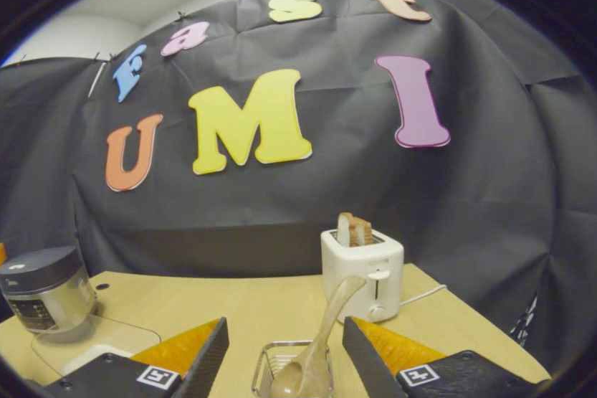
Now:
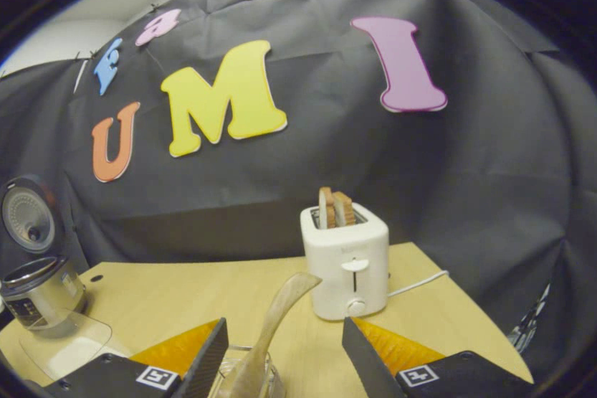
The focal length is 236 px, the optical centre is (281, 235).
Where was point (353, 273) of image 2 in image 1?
[376, 282]
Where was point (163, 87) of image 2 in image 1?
[190, 103]
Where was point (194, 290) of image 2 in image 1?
[214, 303]
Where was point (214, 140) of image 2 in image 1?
[241, 162]
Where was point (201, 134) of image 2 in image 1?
[227, 155]
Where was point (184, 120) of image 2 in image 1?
[211, 140]
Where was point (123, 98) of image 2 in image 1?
[145, 108]
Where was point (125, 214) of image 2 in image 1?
[137, 226]
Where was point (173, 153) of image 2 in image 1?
[196, 170]
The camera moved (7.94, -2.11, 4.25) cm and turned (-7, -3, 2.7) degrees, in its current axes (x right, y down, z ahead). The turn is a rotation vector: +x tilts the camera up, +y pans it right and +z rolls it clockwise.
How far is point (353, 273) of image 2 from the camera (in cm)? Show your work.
Same point in image 1: (376, 282)
Lens distortion: too large to triangulate
Depth ≈ 32.5 cm
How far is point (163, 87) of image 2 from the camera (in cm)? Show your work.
Same point in image 1: (190, 103)
Lens distortion: too large to triangulate
Depth ≈ 53.0 cm
